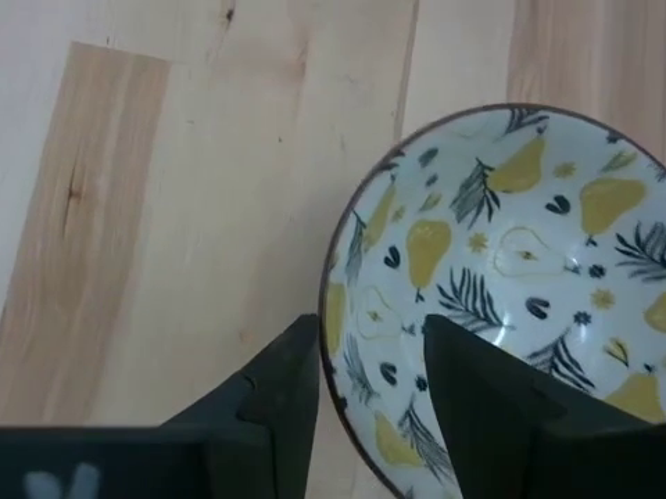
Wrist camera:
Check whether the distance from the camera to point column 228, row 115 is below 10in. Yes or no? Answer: Yes.
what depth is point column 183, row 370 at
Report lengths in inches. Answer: 6.4in.
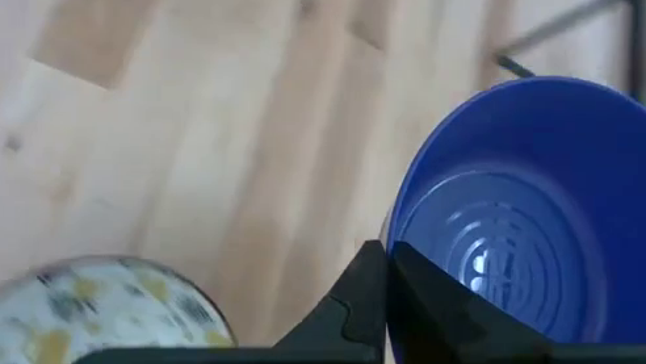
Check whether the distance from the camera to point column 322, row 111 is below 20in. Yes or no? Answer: Yes.
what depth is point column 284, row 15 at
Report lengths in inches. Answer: 12.6in.
